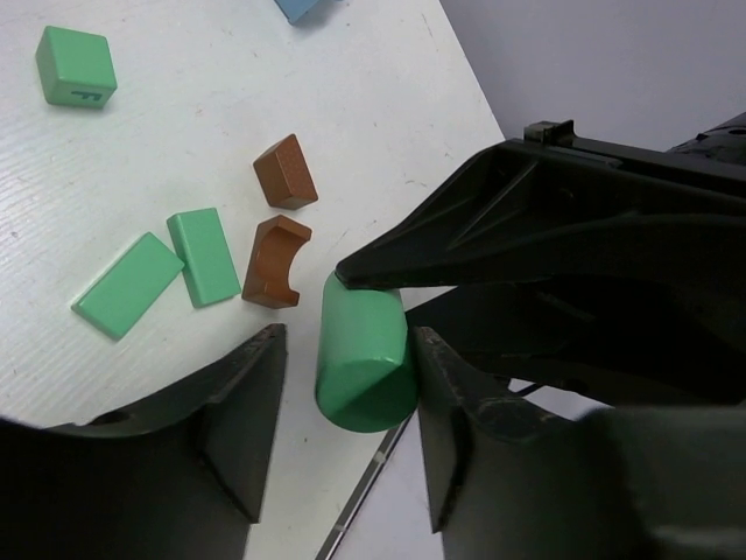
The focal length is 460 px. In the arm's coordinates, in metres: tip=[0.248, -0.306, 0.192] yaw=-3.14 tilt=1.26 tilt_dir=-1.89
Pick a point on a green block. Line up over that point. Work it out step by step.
Green block: pixel (122, 294)
Going straight down, the gripper lands at: (347, 335)
Gap right in the image: about -0.021 m
Gap up in the image: about 0.035 m
Image right, in the arm's axes = (cos(yaw), sin(yaw)) = (cos(-3.14), sin(-3.14)) = (-1.000, -0.002)
Image up, in the arm's axes = (-sin(yaw), cos(yaw)) = (0.002, -1.000)
Move = gap right * image right + gap up * image up = -0.021 * (-1.000, -0.002) + 0.035 * (0.002, -1.000) = (0.021, -0.035) m
Goal = tip + move = (0.248, -0.306) + (0.021, -0.035) = (0.269, -0.341) m
Distance to move = sqrt(0.021^2 + (-0.035)^2) = 0.041 m
Lined up to begin with (within 0.02 m)? 0.041 >= 0.02, so no
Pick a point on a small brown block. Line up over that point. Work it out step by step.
Small brown block: pixel (281, 168)
Going straight down, the gripper lands at: (347, 335)
Gap right in the image: about 0.065 m (as if seen from straight overhead; perspective puts the point's pixel left of the landing spot)
Gap up in the image: about 0.138 m
Image right, in the arm's axes = (cos(yaw), sin(yaw)) = (cos(-3.14), sin(-3.14)) = (-1.000, -0.002)
Image up, in the arm's axes = (-sin(yaw), cos(yaw)) = (0.002, -1.000)
Move = gap right * image right + gap up * image up = 0.065 * (-1.000, -0.002) + 0.138 * (0.002, -1.000) = (-0.065, -0.138) m
Goal = tip + move = (0.248, -0.306) + (-0.065, -0.138) = (0.183, -0.444) m
Distance to move = sqrt((-0.065)^2 + (-0.138)^2) = 0.153 m
Lined up to begin with (within 0.02 m)? 0.153 >= 0.02, so no
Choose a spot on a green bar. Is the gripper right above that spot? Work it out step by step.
Green bar: pixel (198, 236)
Going straight down, the gripper lands at: (347, 335)
Gap right in the image: about 0.018 m (as if seen from straight overhead; perspective puts the point's pixel left of the landing spot)
Gap up in the image: about 0.080 m
Image right, in the arm's axes = (cos(yaw), sin(yaw)) = (cos(-3.14), sin(-3.14)) = (-1.000, -0.002)
Image up, in the arm's axes = (-sin(yaw), cos(yaw)) = (0.002, -1.000)
Move = gap right * image right + gap up * image up = 0.018 * (-1.000, -0.002) + 0.080 * (0.002, -1.000) = (-0.018, -0.080) m
Goal = tip + move = (0.248, -0.306) + (-0.018, -0.080) = (0.230, -0.386) m
Distance to move = sqrt((-0.018)^2 + (-0.080)^2) = 0.082 m
Lined up (within 0.02 m)? 0.082 >= 0.02, so no
